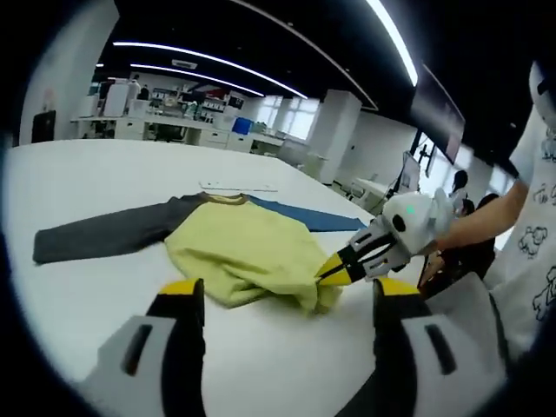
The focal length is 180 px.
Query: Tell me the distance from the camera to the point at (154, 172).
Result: It's roughly 477 millimetres from the lens.
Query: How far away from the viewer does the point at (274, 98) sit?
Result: About 6121 millimetres.
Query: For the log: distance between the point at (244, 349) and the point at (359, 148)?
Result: Around 5779 millimetres, point to point.
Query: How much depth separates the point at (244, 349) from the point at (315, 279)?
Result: That's about 92 millimetres.
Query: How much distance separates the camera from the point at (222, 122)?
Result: That's 2339 millimetres.
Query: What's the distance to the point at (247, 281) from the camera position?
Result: Estimated at 242 millimetres.
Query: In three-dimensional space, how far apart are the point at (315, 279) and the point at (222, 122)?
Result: ~2628 millimetres
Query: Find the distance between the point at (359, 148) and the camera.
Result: Approximately 5137 millimetres.
